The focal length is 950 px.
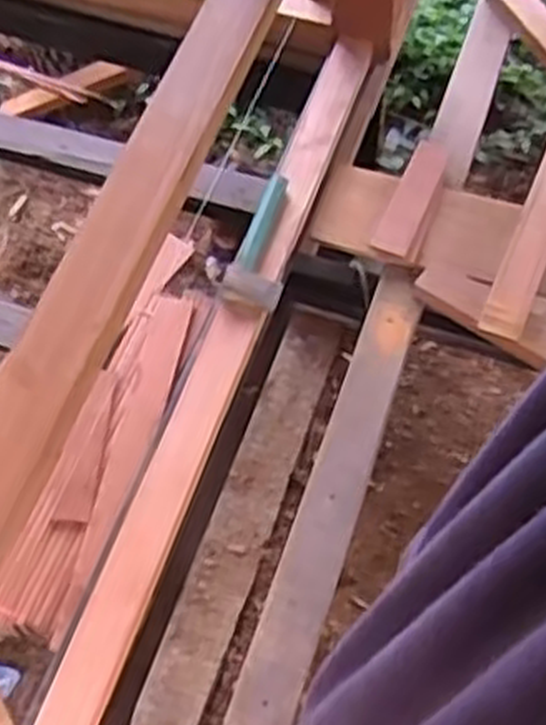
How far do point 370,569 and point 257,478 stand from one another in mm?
360

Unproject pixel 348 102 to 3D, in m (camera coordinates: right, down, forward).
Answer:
(0.144, -0.494, 1.801)

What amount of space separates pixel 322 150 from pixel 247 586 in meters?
1.077

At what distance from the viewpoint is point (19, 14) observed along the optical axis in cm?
242.3

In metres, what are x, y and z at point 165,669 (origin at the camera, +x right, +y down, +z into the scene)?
(-0.242, 0.693, 2.163)

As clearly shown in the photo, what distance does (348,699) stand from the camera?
0.336 metres

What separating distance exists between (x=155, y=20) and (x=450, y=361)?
1161 millimetres

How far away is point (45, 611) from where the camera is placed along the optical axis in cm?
143.0

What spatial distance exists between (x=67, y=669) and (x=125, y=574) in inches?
6.24

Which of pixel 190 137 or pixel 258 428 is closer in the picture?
pixel 190 137

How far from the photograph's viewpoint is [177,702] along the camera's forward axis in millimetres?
2157

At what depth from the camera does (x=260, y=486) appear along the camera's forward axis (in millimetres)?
2404

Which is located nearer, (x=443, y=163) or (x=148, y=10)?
(x=443, y=163)

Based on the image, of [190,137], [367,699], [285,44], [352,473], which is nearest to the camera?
[367,699]

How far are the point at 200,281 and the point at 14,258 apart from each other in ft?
1.822

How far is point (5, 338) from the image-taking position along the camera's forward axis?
1772mm

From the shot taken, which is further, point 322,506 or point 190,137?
point 322,506

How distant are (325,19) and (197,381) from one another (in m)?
0.962

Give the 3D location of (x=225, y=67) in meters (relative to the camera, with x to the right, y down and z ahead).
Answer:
(-0.055, -0.346, 1.115)

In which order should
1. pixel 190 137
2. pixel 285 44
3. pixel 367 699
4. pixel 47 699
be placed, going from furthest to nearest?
pixel 285 44, pixel 47 699, pixel 190 137, pixel 367 699

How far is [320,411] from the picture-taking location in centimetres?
253.0

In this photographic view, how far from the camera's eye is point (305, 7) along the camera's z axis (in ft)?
6.812

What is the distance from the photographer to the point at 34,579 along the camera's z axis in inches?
57.04
